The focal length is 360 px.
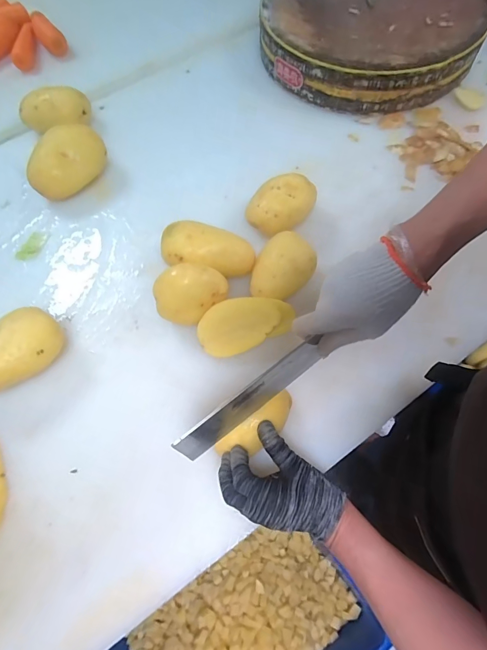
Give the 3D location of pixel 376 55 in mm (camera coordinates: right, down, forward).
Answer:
(247, -501, 666)

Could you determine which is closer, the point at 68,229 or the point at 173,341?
the point at 173,341

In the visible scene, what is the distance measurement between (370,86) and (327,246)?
1.145 feet

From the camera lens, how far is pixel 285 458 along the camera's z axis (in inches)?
15.01

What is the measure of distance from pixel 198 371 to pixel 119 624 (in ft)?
0.913

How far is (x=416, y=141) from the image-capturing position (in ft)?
2.164

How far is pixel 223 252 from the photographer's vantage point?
0.487m

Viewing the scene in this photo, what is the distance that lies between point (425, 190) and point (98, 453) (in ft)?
2.142

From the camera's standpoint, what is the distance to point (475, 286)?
1.700ft

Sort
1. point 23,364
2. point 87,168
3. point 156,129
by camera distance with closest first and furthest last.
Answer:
point 23,364 < point 87,168 < point 156,129

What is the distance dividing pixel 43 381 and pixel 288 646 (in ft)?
3.082

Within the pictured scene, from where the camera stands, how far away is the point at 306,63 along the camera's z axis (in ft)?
2.196

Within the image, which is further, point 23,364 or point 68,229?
point 68,229

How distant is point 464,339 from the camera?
494 millimetres

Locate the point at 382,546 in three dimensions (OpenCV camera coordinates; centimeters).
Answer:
(13.0, 20.6, 33.4)

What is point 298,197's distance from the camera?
53.4cm

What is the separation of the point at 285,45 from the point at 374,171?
305 mm

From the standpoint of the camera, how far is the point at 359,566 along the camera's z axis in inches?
13.02

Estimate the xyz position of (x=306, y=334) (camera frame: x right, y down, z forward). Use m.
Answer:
(0.063, 0.009, 0.356)

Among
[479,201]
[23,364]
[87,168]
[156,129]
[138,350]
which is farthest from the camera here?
[156,129]

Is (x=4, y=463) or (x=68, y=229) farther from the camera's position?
(x=68, y=229)

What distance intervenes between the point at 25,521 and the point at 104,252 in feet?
1.274

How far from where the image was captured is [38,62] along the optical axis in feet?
2.559
